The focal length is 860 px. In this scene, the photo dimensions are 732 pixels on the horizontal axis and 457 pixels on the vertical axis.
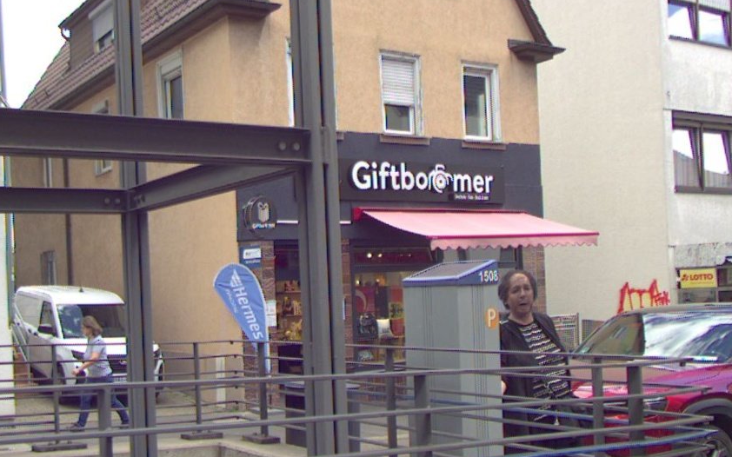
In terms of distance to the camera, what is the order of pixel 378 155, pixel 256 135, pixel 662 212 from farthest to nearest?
pixel 662 212 > pixel 378 155 > pixel 256 135

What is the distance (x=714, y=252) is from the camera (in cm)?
2059

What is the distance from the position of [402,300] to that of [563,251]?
19265 mm

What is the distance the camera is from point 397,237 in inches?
642

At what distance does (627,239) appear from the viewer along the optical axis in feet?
71.7

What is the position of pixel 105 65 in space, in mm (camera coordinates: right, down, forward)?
(-1371, -826, 4407)

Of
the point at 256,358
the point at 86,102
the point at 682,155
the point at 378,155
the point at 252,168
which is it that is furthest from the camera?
the point at 682,155

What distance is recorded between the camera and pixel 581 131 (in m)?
22.9

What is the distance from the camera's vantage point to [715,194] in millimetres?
22633

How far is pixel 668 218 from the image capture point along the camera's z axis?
21367 millimetres

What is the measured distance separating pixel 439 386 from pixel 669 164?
63.3 ft

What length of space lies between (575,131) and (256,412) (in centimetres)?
1892

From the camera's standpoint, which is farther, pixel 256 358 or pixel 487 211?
pixel 487 211

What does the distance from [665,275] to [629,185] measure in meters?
2.23

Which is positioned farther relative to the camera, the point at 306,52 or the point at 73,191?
the point at 73,191

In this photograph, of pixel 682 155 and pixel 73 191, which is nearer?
pixel 73 191

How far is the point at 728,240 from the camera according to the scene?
21147 mm

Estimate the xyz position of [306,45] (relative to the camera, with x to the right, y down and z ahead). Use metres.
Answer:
(-0.23, -0.63, 3.12)

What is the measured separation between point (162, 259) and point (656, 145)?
475 inches

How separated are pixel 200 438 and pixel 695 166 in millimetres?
16415

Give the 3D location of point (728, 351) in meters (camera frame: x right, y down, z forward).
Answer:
(2.77, 0.94, 7.20)

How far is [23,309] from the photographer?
592 inches

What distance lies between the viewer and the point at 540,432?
16.8 ft
